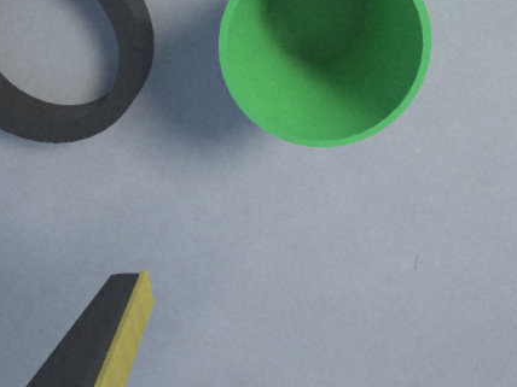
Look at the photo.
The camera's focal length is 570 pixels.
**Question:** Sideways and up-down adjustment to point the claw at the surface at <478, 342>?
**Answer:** Move the gripper 103 millimeters right and 190 millimeters down.

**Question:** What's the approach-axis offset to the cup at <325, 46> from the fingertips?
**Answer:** Roughly 167 millimeters ahead of the tips.

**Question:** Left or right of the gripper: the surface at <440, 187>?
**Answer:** It's right for the surface at <440, 187>.

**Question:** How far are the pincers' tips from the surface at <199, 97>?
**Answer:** The fingertips are 185 millimeters from the surface at <199, 97>.

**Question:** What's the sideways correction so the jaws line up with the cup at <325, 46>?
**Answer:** Approximately 4 millimeters left.

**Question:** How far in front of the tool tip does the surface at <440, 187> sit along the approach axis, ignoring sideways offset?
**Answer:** Looks like 172 millimeters.

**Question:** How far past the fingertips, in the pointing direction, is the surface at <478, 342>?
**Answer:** The surface at <478, 342> is 171 millimeters ahead.

